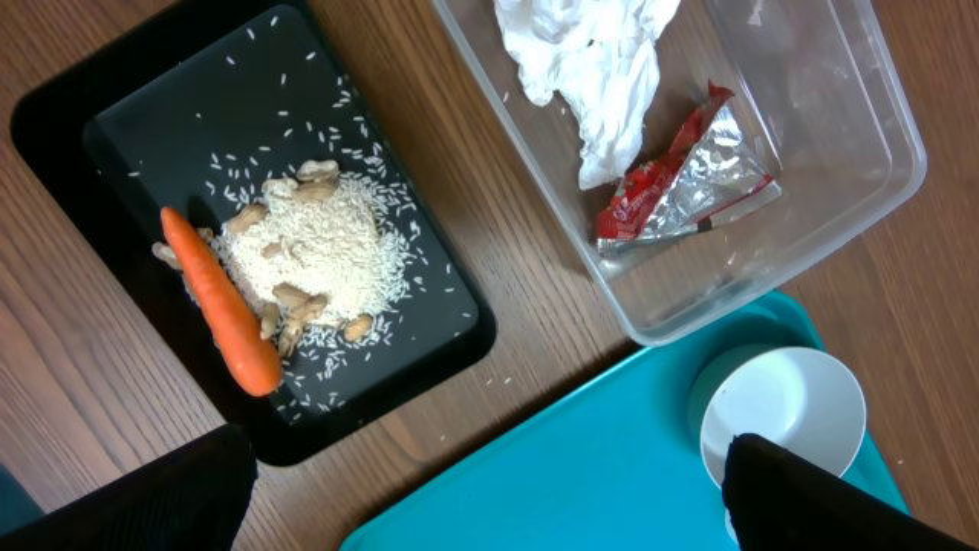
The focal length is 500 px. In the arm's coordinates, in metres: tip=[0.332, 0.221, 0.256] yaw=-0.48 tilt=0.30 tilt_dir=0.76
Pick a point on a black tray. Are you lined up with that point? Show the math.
Black tray: at (175, 98)
Where the gripper would land: (454, 260)
Error right in the picture ~ -0.178 m
Error up in the picture ~ 0.106 m
Picture right, in the arm's axes = (cos(yaw), sin(yaw)) = (cos(-0.48), sin(-0.48)) = (0.887, -0.462)
Picture up, in the arm's axes = (-sin(yaw), cos(yaw)) = (0.462, 0.887)
Move = error right * picture right + error up * picture up = -0.178 * (0.887, -0.462) + 0.106 * (0.462, 0.887) = (-0.109, 0.176) m
Target = tip + move = (0.332, 0.221) + (-0.109, 0.176) = (0.223, 0.397) m
Distance to move = sqrt((-0.109)**2 + 0.176**2) = 0.207 m
Lined up (within 0.02 m)? 0.207 >= 0.02, so no
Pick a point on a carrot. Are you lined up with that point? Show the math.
Carrot: at (250, 352)
Where the gripper would land: (454, 260)
Error right in the picture ~ -0.134 m
Error up in the picture ~ -0.056 m
Picture right, in the arm's axes = (cos(yaw), sin(yaw)) = (cos(-0.48), sin(-0.48)) = (0.887, -0.462)
Picture up, in the arm's axes = (-sin(yaw), cos(yaw)) = (0.462, 0.887)
Move = error right * picture right + error up * picture up = -0.134 * (0.887, -0.462) + (-0.056) * (0.462, 0.887) = (-0.145, 0.012) m
Target = tip + move = (0.332, 0.221) + (-0.145, 0.012) = (0.187, 0.233) m
Distance to move = sqrt((-0.145)**2 + 0.012**2) = 0.145 m
Lined up (within 0.02 m)? 0.145 >= 0.02, so no
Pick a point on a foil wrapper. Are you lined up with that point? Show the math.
Foil wrapper: at (705, 184)
Where the gripper would land: (454, 260)
Error right in the picture ~ 0.158 m
Error up in the picture ~ 0.053 m
Picture right, in the arm's axes = (cos(yaw), sin(yaw)) = (cos(-0.48), sin(-0.48)) = (0.887, -0.462)
Picture up, in the arm's axes = (-sin(yaw), cos(yaw)) = (0.462, 0.887)
Move = error right * picture right + error up * picture up = 0.158 * (0.887, -0.462) + 0.053 * (0.462, 0.887) = (0.165, -0.026) m
Target = tip + move = (0.332, 0.221) + (0.165, -0.026) = (0.497, 0.195) m
Distance to move = sqrt(0.165**2 + (-0.026)**2) = 0.167 m
Lined up (within 0.02 m)? 0.167 >= 0.02, so no
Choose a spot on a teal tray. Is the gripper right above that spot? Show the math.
Teal tray: at (589, 481)
Where the gripper would land: (454, 260)
Error right in the picture ~ 0.105 m
Error up in the picture ~ -0.176 m
Picture right, in the arm's axes = (cos(yaw), sin(yaw)) = (cos(-0.48), sin(-0.48)) = (0.887, -0.462)
Picture up, in the arm's axes = (-sin(yaw), cos(yaw)) = (0.462, 0.887)
Move = error right * picture right + error up * picture up = 0.105 * (0.887, -0.462) + (-0.176) * (0.462, 0.887) = (0.012, -0.205) m
Target = tip + move = (0.332, 0.221) + (0.012, -0.205) = (0.344, 0.016) m
Distance to move = sqrt(0.012**2 + (-0.205)**2) = 0.205 m
Lined up (within 0.02 m)? 0.205 >= 0.02, so no
